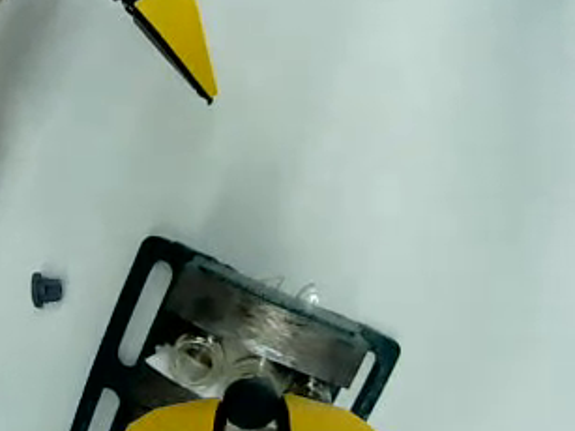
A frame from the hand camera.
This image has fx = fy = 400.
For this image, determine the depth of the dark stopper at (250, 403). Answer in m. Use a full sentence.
From where the picture was taken, the dark stopper at (250, 403) is about 0.120 m away.
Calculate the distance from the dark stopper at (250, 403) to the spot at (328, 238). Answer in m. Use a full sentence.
The 3D distance between the dark stopper at (250, 403) and the spot at (328, 238) comes to 0.094 m.
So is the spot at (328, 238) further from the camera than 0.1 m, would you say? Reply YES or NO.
YES
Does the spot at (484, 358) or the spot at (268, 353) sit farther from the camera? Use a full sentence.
Of the spot at (484, 358) and the spot at (268, 353), the one sitting further away is the spot at (484, 358).
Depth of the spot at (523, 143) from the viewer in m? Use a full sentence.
By my estimate, the spot at (523, 143) is 0.206 m from the camera.
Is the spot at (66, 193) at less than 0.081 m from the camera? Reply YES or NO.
NO
